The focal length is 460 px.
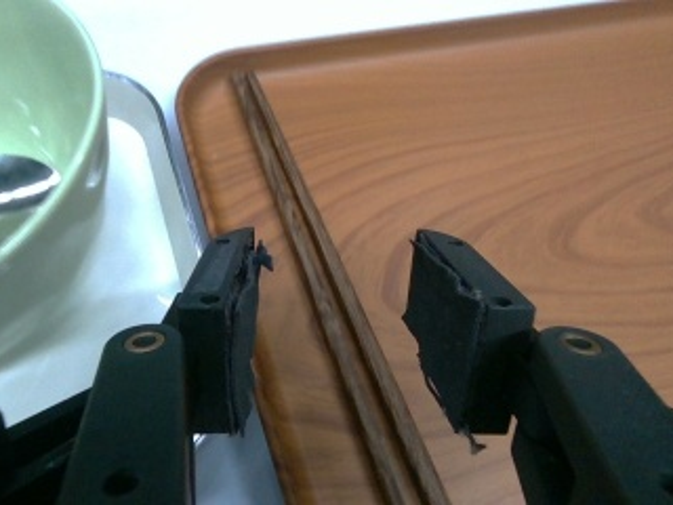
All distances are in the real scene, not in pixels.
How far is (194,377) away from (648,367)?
0.526ft

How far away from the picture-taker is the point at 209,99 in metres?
0.189

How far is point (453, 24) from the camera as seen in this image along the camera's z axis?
23.1 centimetres

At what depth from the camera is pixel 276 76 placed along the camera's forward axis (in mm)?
204

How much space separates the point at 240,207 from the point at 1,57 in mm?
88

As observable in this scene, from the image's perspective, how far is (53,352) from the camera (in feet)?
0.436

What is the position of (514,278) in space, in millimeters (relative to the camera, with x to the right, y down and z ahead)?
(64, 10, 174)

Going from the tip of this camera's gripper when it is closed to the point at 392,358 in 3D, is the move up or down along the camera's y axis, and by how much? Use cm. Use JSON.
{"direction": "down", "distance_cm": 2.7}

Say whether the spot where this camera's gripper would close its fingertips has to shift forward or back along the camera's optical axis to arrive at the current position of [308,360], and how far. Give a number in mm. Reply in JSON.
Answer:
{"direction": "forward", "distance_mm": 31}

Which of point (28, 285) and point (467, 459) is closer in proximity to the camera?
point (28, 285)

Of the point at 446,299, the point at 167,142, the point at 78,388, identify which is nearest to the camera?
the point at 446,299

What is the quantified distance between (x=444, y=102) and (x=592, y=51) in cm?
10.0

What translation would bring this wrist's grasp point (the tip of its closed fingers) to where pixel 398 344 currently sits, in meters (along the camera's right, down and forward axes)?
(0.022, 0.023, 0.040)

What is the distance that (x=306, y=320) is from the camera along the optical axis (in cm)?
15.1

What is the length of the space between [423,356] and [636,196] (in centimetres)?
15.8

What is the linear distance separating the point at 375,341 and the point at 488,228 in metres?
0.068

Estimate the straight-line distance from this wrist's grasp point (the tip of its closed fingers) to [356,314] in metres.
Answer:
0.043

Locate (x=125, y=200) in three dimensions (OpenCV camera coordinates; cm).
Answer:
(-7.8, -1.9, 16.3)

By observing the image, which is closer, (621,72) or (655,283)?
(655,283)

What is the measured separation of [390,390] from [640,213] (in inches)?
5.36

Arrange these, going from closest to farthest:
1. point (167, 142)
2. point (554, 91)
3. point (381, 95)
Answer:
point (167, 142), point (381, 95), point (554, 91)

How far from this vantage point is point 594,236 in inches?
7.51

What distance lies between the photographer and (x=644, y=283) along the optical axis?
18.4 cm

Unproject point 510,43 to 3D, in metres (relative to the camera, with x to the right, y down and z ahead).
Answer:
(0.089, -0.108, 0.244)

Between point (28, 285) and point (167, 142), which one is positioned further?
point (167, 142)

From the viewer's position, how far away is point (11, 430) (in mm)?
59

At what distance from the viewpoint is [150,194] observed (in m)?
0.166
